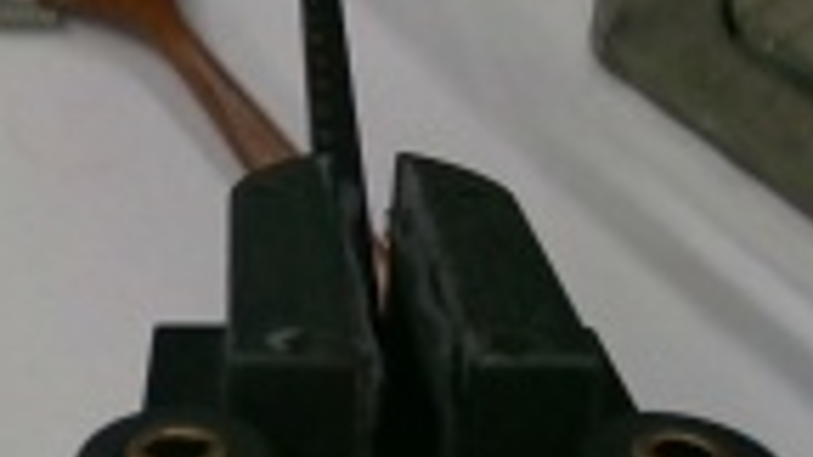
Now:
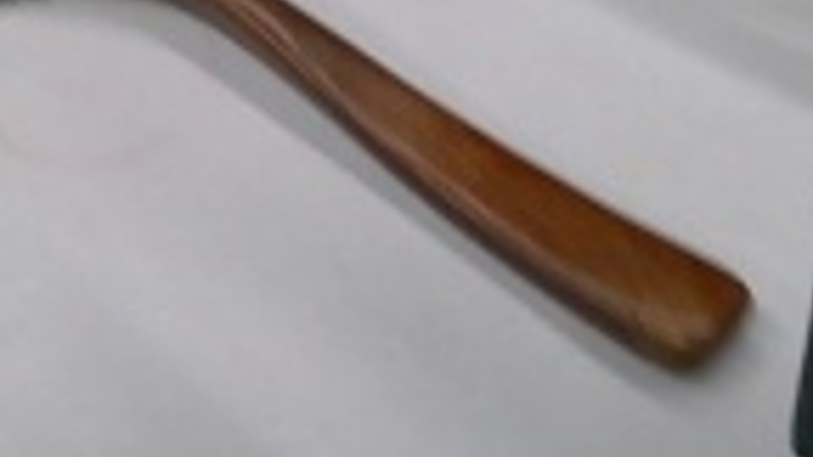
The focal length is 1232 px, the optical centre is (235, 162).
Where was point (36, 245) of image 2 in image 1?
[20, 222]
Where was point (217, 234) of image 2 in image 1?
[141, 234]
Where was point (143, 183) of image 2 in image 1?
[102, 189]
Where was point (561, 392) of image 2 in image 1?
hidden
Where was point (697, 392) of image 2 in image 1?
hidden
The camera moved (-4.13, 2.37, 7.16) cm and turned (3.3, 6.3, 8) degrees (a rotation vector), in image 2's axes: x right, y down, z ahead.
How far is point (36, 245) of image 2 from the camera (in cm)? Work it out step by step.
In image 1: (20, 222)
Lens distortion: small
Corrected for the turn = (20, 222) rotated by (-3.3, -6.3, -8) degrees = (-108, 336)
Disparity in x = -108 - 36 = -144 px
Pixels from centre = -108 - 235 = -343 px
Depth = (focal length · move right - pixels from centre · move ahead) / disparity = (1232 · (-4.13) - (-343) · 7.16) / (-144) = (-5088.16 - (-2455.88)) / (-144) = -2632.28 / (-144) = 18.3 cm
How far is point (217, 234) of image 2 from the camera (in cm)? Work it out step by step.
In image 1: (141, 234)
Lens distortion: small
Corrected for the turn = (141, 234) rotated by (-3.3, -6.3, -8) degrees = (19, 329)
Disparity in x = 19 - 217 = -198 px
Pixels from centre = 19 - 235 = -216 px
Depth = (focal length · move right - pixels from centre · move ahead) / disparity = (1232 · (-4.13) - (-216) · 7.16) / (-198) = (-5088.16 - (-1546.56)) / (-198) = -3541.6 / (-198) = 17.9 cm
